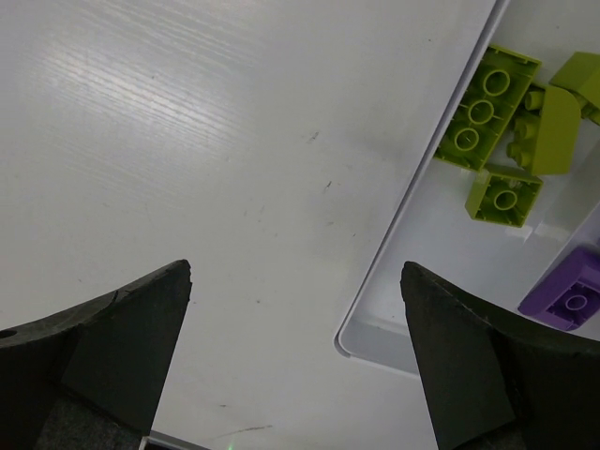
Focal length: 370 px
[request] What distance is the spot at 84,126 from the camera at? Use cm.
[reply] about 25.5 cm
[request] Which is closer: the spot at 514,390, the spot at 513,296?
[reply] the spot at 514,390
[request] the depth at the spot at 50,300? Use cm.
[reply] about 34.5 cm
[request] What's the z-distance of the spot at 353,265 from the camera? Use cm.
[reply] about 28.7 cm
